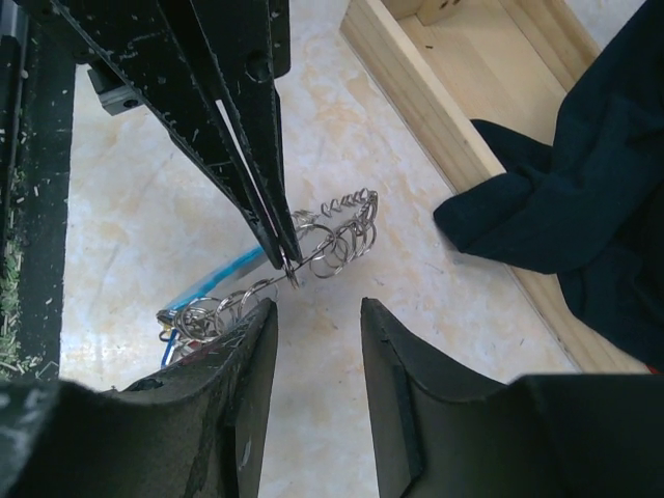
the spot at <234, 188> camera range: 13.8 cm.
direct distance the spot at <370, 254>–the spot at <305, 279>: 6.1 cm.
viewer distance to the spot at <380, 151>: 37.6 cm.
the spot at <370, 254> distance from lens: 34.3 cm.
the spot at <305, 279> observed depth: 32.0 cm.
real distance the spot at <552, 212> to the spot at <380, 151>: 15.5 cm.
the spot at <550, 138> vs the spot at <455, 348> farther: The spot at <550, 138>.
